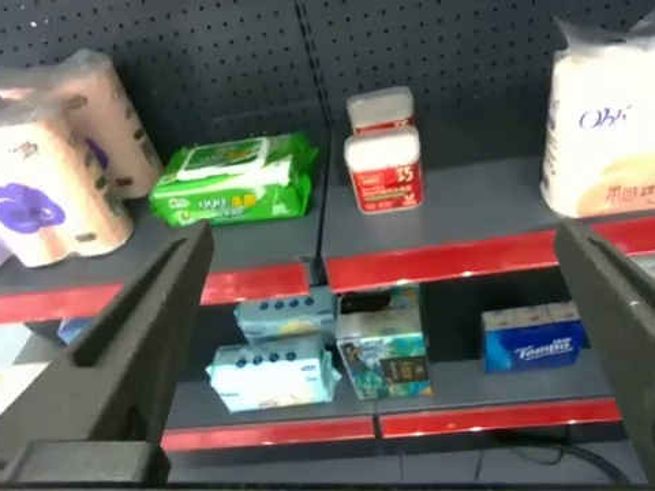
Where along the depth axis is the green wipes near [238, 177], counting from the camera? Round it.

22 in

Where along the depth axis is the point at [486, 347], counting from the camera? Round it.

28 in

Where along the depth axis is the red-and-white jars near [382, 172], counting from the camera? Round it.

19 in

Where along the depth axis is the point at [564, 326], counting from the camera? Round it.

26 in

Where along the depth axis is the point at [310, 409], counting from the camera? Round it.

32 in

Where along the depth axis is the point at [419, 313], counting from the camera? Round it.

27 in

